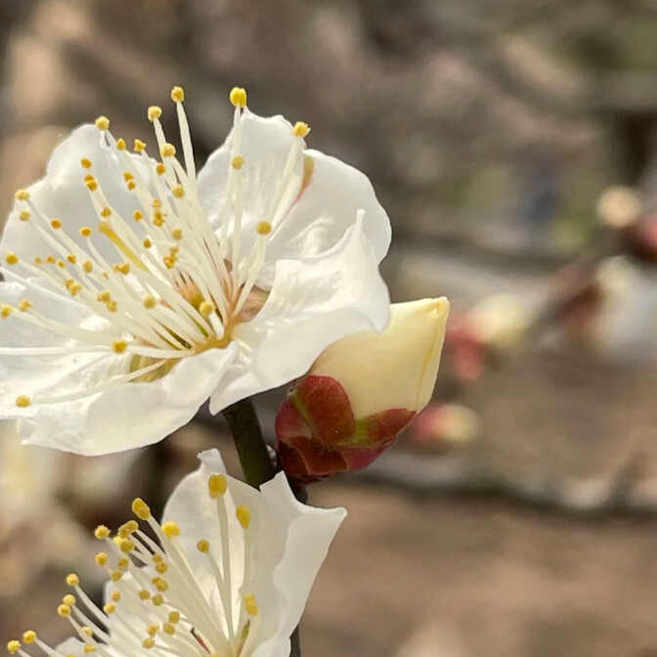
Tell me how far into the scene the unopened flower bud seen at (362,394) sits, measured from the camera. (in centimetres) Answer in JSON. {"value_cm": 6.4}
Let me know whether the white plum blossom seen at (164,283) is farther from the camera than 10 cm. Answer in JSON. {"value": false}
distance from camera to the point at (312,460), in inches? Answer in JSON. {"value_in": 2.6}
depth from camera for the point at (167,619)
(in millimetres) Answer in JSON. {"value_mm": 70}
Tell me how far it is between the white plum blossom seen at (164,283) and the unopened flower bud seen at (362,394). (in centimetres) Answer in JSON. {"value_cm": 1.4}
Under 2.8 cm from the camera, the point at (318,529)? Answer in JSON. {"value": false}
